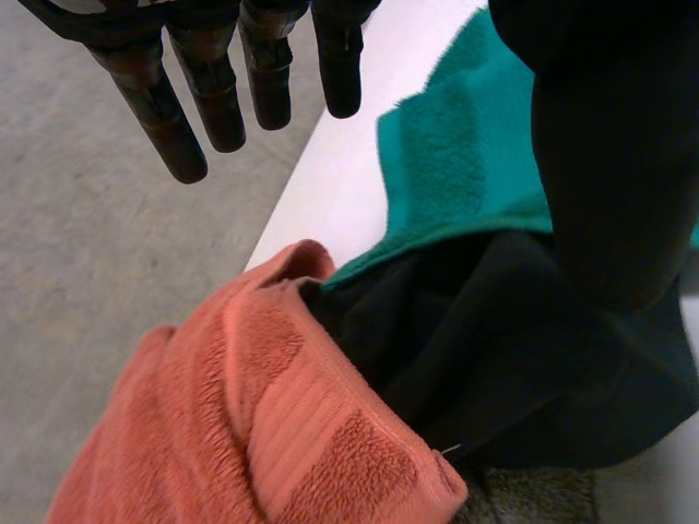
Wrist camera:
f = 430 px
Input: distance camera the spot at (87,352)
Measure in m. Round it. Number only.
Output: 0.46
Input: how far the spot at (635,361) from the spot at (369,216)
Measure in m. Round it. Number only.
Output: 0.25
Input: I'd like the distance from the camera to the spot at (635,361). Measure in m. Round it. Number only.
Output: 0.13
Input: How far do you reckon the spot at (27,67) is from the spot at (607,471), in m? Round it. Number only.
Output: 0.58
Input: Depth of the spot at (27,67) from the viewer, in m? Round it. Number only.
Output: 0.44
Input: Which is the closer of the two, the spot at (369,216) or the spot at (115,165)?
Output: spot at (369,216)
Input: distance camera the spot at (607,471)
Measure in m. Round it. Number only.
Output: 0.13
Input: Check whether the distance from the camera to the spot at (167,216) exceeds 0.9 m.
Output: no
